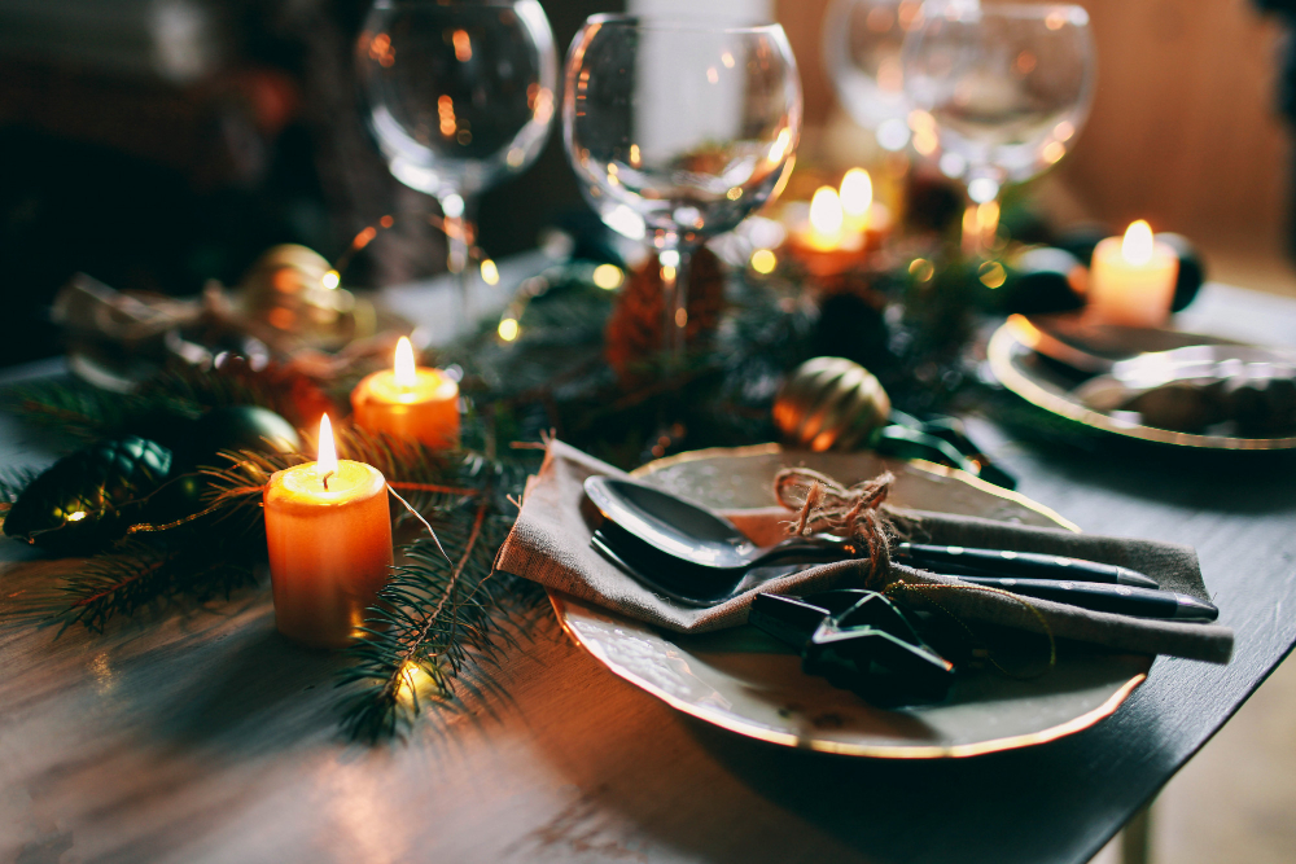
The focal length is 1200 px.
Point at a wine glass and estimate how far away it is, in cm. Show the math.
Position in the image: (679, 134)
Endpoints: (669, 367), (682, 20)
Size in the image = sqrt((682 - 669)^2 + (367 - 20)^2) = 347 px
Real size ≈ 15.9 cm
Depth = focal length * real size / size in the image = 1200 * 15.9 / 347 = 55.0 cm
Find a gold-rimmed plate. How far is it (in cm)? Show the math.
Position in the image: (810, 704)
Endpoints: (551, 595), (1126, 693)
Size in the image = sqrt((1126 - 551)^2 + (693 - 595)^2) = 583 px
Real size ≈ 19.0 cm
Depth = focal length * real size / size in the image = 1200 * 19.0 / 583 = 39.1 cm
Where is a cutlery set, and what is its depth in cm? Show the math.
Position in the image: (745, 565)
Endpoints: (595, 534), (1217, 612)
Size in the image = sqrt((1217 - 595)^2 + (612 - 534)^2) = 627 px
Real size ≈ 23.3 cm
Depth = focal length * real size / size in the image = 1200 * 23.3 / 627 = 44.6 cm
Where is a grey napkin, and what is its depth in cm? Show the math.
Position in the image: (604, 586)
Endpoints: (511, 534), (1231, 632)
Size in the image = sqrt((1231 - 511)^2 + (632 - 534)^2) = 727 px
Real size ≈ 25.8 cm
Depth = focal length * real size / size in the image = 1200 * 25.8 / 727 = 42.6 cm
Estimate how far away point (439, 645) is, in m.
0.43
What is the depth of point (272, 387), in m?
0.60
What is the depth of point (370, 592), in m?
0.44
